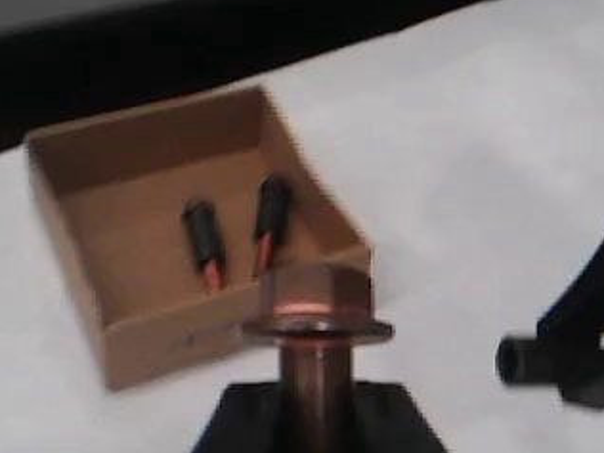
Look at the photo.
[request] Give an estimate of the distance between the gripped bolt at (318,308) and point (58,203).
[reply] ~484 millimeters.
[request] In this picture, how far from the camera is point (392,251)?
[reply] ~579 millimeters.
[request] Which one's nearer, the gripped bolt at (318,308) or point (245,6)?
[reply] The gripped bolt at (318,308).
